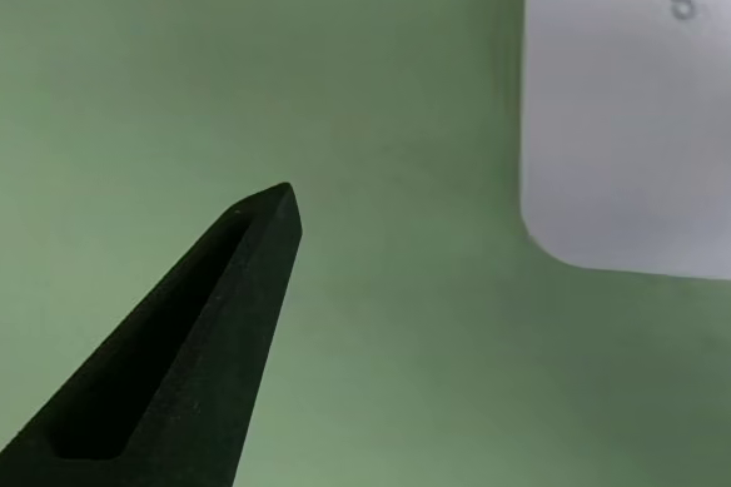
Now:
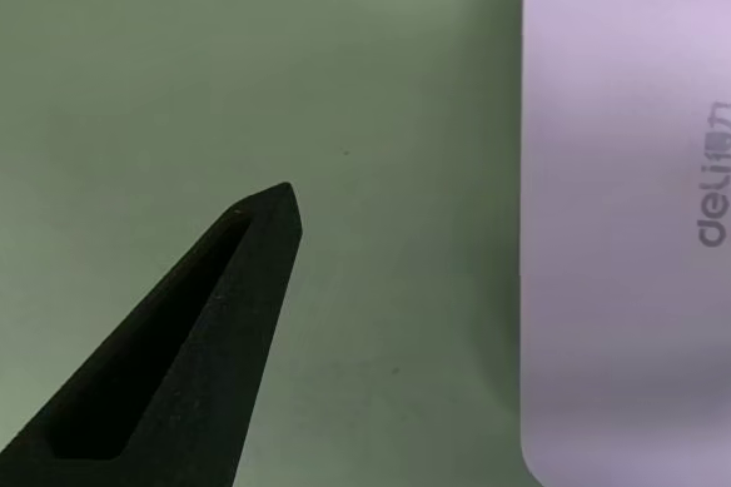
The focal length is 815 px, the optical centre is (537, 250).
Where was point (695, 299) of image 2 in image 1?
[666, 69]
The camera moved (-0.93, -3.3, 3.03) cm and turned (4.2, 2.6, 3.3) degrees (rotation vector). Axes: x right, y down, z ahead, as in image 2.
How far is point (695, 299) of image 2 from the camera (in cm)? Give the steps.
In image 1: (666, 69)
Lens distortion: small
Corrected for the turn = (666, 69) rotated by (-4.2, -2.6, -3.3) degrees = (618, 126)
Parallax in y = 126 - 299 = -173 px
Pixels from centre = 126 - 250 = -124 px
Depth = (focal length · move down - pixels from centre · move ahead) / parallax = (815 · (-3.3) - (-124) · 3.03) / (-173) = (-2689.5 - (-375.72)) / (-173) = -2313.78 / (-173) = 13.4 cm
